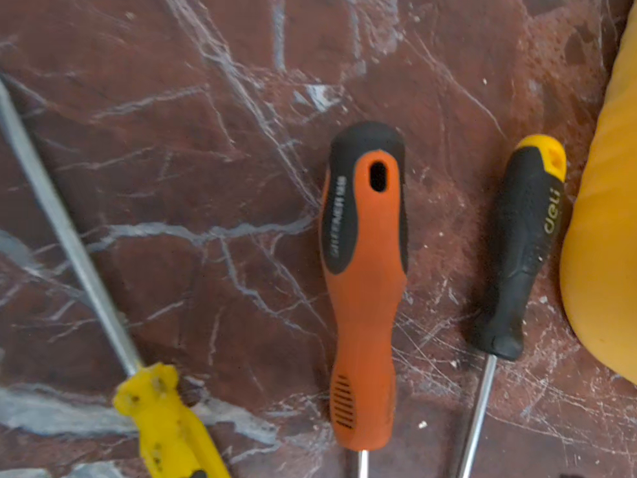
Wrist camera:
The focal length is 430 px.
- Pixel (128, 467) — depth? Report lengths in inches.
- 5.4 in
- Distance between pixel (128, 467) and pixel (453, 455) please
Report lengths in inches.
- 4.5 in
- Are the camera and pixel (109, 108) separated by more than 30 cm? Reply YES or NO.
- NO
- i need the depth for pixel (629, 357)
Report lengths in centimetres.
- 15.3 cm
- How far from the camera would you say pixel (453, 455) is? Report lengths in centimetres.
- 16.5 cm
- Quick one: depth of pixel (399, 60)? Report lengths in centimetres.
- 17.8 cm
